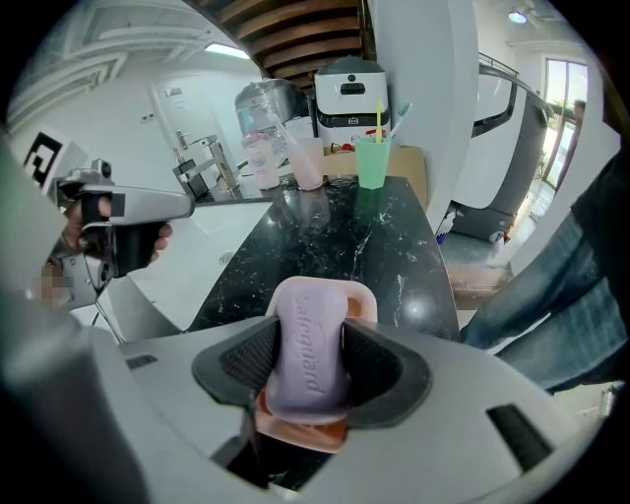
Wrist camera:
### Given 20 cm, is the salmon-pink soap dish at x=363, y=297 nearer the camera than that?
yes

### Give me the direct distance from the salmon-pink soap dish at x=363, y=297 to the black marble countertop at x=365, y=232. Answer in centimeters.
11.2 cm

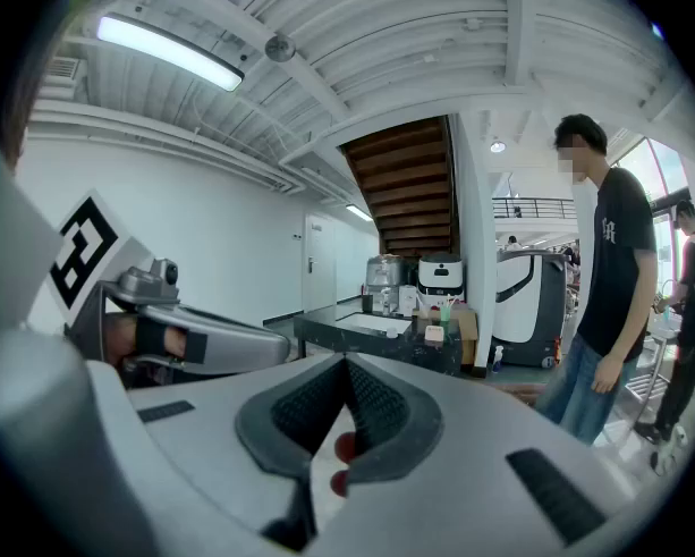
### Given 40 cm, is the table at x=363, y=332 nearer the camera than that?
no

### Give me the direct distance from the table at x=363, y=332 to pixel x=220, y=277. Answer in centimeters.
216.1 cm

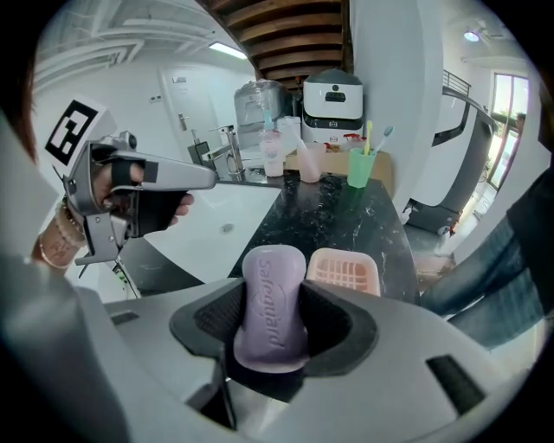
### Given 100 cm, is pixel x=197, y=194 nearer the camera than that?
yes

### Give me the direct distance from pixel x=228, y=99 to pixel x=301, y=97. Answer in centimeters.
217.2 cm

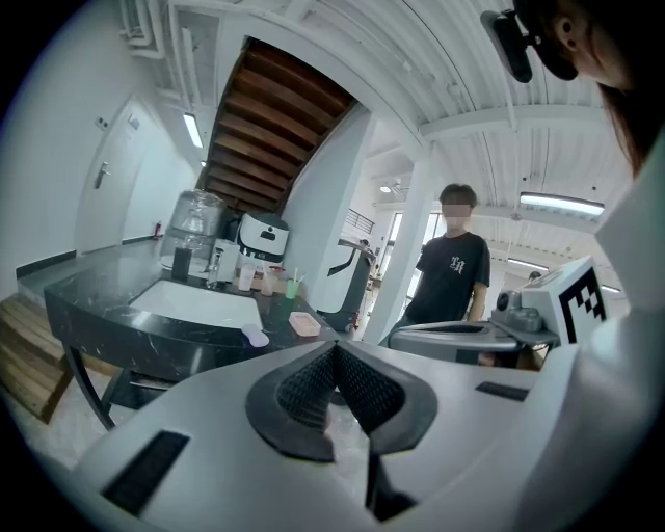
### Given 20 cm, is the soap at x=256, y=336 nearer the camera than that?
no

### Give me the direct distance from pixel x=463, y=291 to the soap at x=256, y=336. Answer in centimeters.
96.8 cm

